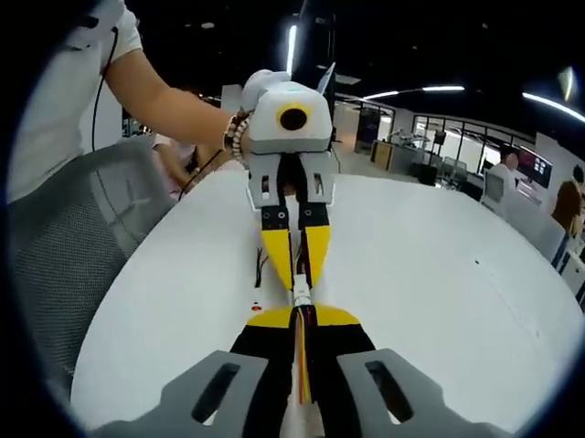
1. The white connector at x=301, y=294 is how far from the camera? In mm, please. Leave out the unit.
133
2. Is the spot at pixel x=244, y=247 nearer the camera than the spot at pixel x=369, y=156, or is it the reverse?
spot at pixel x=244, y=247
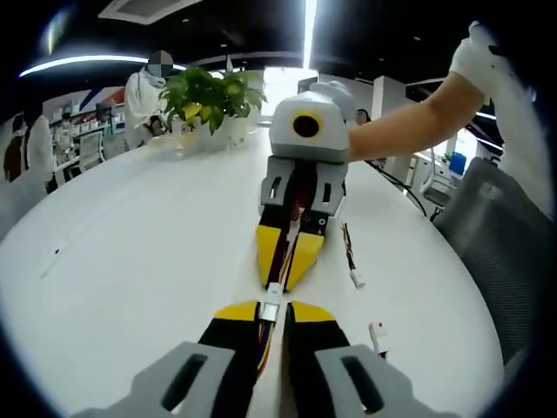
3. The white plug at x=357, y=279 is how far from the camera? In mm, please. Leave out the unit.
144
4. Is the potted plant at x=209, y=96 nearer the camera than the white desk at x=130, y=252, or is it the reverse?
white desk
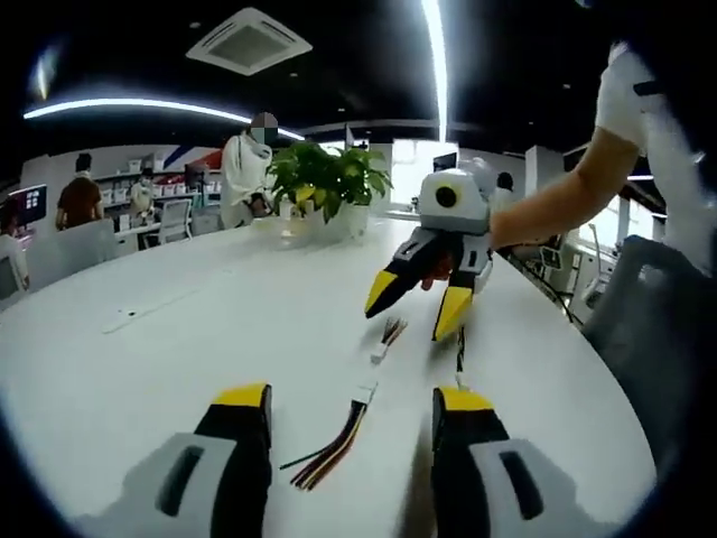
5. The potted plant at x=325, y=185 is how far from the camera? In mm, please. Leave out the unit.
591
6. Is the spot at pixel x=307, y=322 nearer the camera than the spot at pixel x=308, y=381, or is it the reverse?
spot at pixel x=308, y=381
